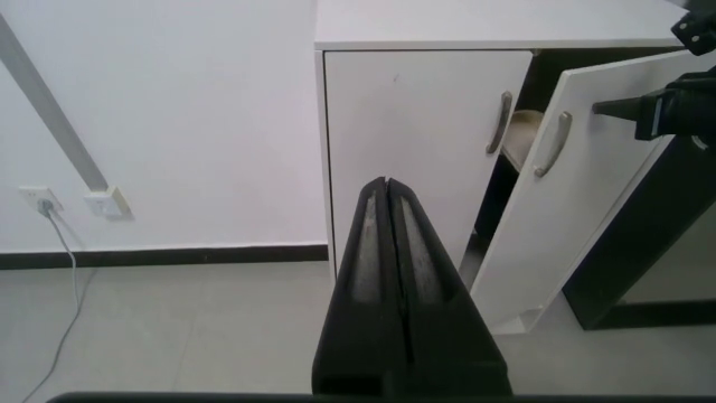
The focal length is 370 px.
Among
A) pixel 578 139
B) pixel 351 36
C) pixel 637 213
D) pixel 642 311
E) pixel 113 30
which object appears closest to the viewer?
pixel 351 36

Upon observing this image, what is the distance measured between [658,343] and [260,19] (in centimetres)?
131.3

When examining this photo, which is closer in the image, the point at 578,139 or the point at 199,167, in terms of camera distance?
the point at 578,139

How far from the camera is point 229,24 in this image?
0.687 metres

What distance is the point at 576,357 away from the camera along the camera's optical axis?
39.18 inches

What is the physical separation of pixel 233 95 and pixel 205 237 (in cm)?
48.9

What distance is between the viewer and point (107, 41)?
0.698 meters

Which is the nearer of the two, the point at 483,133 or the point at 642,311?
the point at 483,133

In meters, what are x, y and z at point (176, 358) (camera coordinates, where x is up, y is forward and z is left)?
(-0.405, 0.969, 0.479)

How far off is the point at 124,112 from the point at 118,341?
2.066ft

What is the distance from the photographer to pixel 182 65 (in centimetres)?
73.4

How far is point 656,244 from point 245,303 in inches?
40.54

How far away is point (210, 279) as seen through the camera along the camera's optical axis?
3.702ft

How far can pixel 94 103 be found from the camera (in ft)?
2.566

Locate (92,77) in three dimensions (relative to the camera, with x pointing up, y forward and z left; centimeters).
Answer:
(26.3, 74.4, 54.0)

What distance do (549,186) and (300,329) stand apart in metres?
0.750

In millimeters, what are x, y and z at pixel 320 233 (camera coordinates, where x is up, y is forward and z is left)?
(-80, 1093, 108)

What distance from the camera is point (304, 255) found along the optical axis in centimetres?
115.5

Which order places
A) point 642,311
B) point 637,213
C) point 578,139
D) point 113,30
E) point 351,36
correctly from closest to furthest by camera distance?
point 351,36 < point 578,139 < point 113,30 < point 637,213 < point 642,311

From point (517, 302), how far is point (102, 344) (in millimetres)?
1092

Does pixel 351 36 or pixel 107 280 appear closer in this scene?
pixel 351 36

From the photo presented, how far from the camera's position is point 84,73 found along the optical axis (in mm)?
736

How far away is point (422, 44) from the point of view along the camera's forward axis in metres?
0.425
